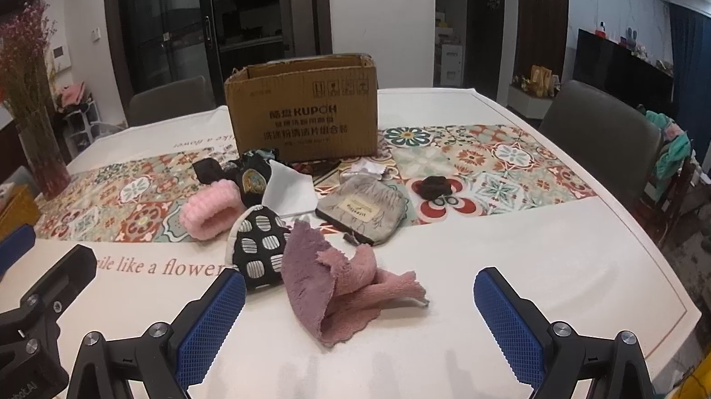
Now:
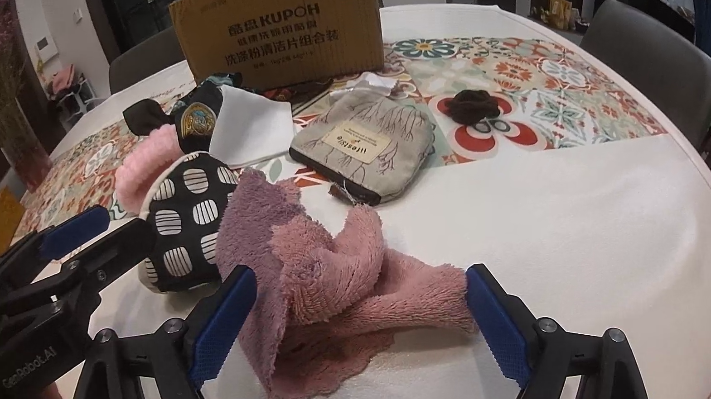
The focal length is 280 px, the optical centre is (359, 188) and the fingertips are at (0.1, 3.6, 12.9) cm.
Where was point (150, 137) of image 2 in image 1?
[212, 186]
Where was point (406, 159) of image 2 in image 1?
[388, 221]
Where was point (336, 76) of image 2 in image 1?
[343, 158]
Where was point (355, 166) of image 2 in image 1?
[358, 223]
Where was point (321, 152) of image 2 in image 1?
[337, 213]
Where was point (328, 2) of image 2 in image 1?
[343, 104]
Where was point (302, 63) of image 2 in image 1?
[320, 146]
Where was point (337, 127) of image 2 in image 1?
[347, 198]
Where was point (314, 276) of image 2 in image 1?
[347, 270]
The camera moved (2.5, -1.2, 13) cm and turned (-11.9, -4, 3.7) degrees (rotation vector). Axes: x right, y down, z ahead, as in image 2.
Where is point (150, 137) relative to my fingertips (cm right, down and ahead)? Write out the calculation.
Same point in image 1: (212, 186)
Lens distortion: too large to triangulate
Estimated depth ≈ 19.9 cm
Right of the camera ≈ -19.0 cm
Down from the camera ≈ -4.6 cm
From the fingertips = (right, down, depth) - fingertips = (-19.0, -4.6, 19.9) - (0.1, 3.6, 12.9) = (-19.1, -8.2, 7.0) cm
Between the fingers? no
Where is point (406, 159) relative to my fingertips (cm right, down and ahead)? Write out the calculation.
Same point in image 1: (388, 221)
Lens distortion: small
With the camera's turn undone = (388, 221) rotated by (11.9, 4, -3.7) degrees = (408, 160)
Disparity in x = 408 - 406 = 2 px, too small to triangulate
Estimated depth ≈ 18.3 cm
Right of the camera = (x - centre x) * depth / focal length = (406 - 359) * 18.3 / 280 = 3.1 cm
Down from the camera = (y - centre y) * depth / focal length = (159 - 188) * 18.3 / 280 = -1.9 cm
From the fingertips = (right, down, depth) - fingertips = (3.1, -1.9, 18.3) - (0.1, 3.6, 12.9) = (3.0, -5.5, 5.4) cm
Between the fingers? no
